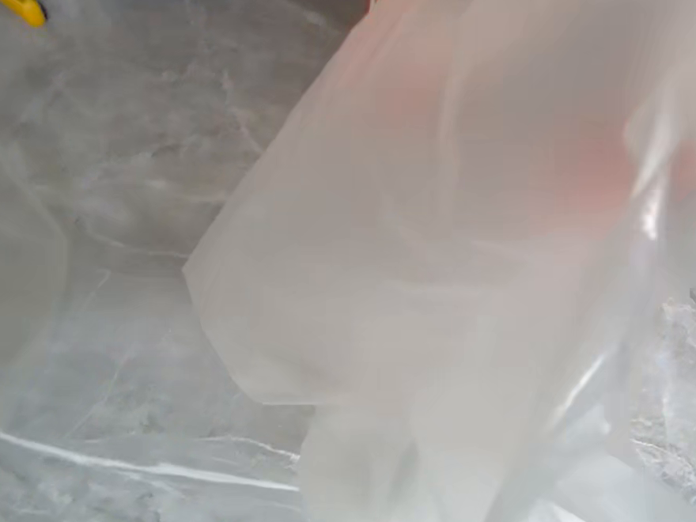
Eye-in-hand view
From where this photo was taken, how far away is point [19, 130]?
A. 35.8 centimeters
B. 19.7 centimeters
A. 35.8 centimeters
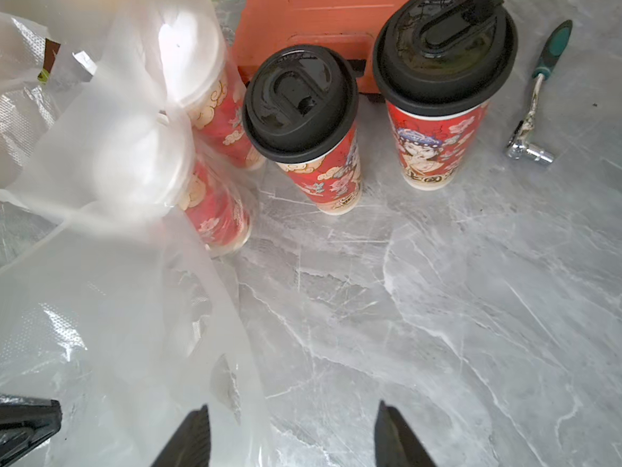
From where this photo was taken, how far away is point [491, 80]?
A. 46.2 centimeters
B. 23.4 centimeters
B. 23.4 centimeters
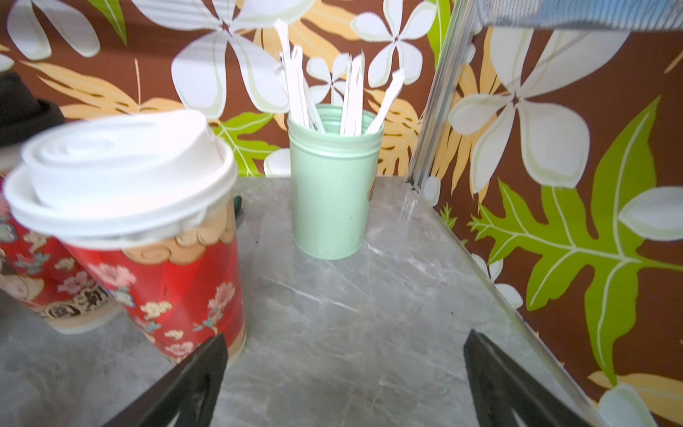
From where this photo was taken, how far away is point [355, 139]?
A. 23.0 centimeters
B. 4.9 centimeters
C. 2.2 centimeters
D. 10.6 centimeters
A. 23.0 centimeters
